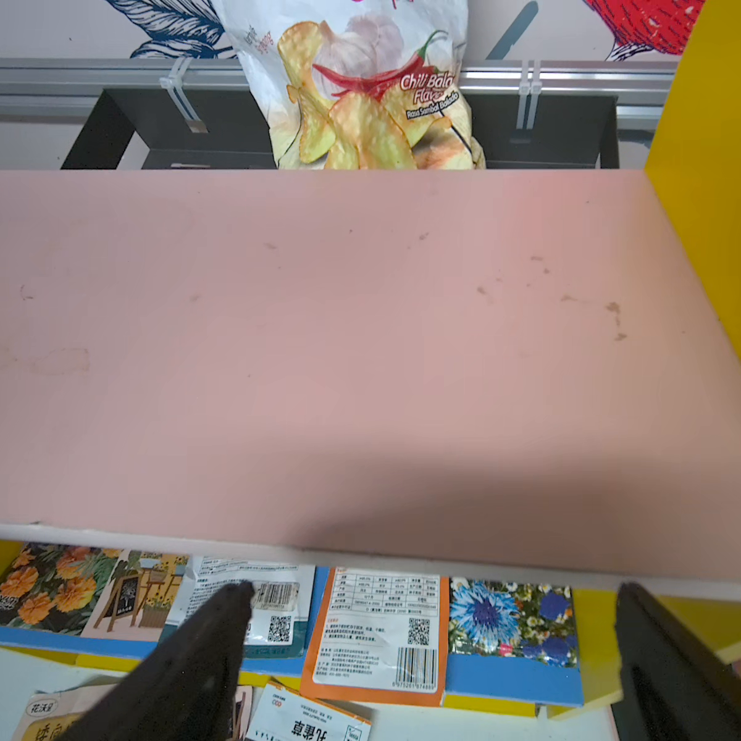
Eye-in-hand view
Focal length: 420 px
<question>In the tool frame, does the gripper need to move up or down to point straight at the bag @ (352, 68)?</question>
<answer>up</answer>
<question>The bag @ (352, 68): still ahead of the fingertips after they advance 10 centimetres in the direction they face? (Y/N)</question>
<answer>Y</answer>
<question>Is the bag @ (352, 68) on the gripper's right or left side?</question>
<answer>left</answer>
